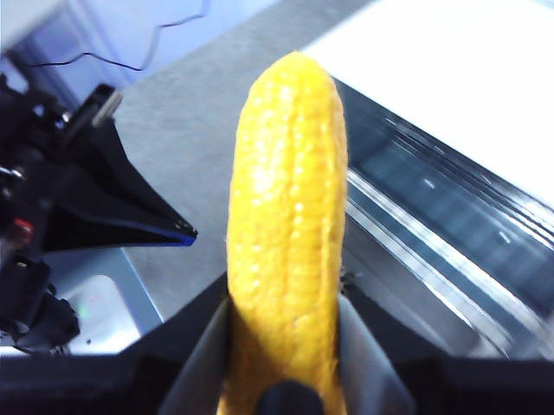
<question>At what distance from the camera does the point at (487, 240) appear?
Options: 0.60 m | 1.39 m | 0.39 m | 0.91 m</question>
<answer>0.39 m</answer>
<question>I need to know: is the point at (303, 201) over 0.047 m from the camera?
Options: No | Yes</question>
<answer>Yes</answer>
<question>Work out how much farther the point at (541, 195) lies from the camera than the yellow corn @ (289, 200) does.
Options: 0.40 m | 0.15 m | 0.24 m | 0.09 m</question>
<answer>0.15 m</answer>
